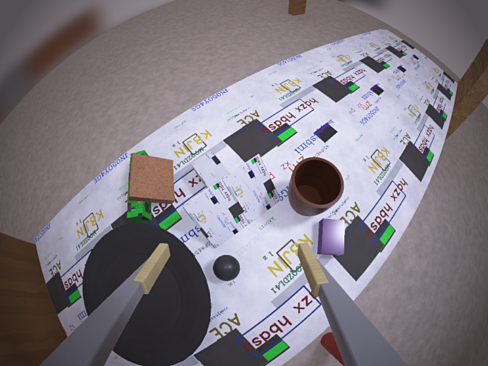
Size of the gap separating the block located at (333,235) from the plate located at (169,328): 17 centimeters
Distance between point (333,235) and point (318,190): 8 centimeters
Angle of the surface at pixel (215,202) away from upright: 44 deg
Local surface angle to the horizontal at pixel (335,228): 0 deg
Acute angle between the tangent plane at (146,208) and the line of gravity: 1 deg
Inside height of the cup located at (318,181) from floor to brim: 7 centimeters
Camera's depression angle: 66 deg
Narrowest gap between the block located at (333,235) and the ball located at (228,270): 12 centimeters
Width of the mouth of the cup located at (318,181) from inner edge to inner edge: 7 centimeters
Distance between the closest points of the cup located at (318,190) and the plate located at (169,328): 16 centimeters
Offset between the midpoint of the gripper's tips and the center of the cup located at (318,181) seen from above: 15 centimeters
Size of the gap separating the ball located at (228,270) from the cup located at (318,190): 12 centimeters
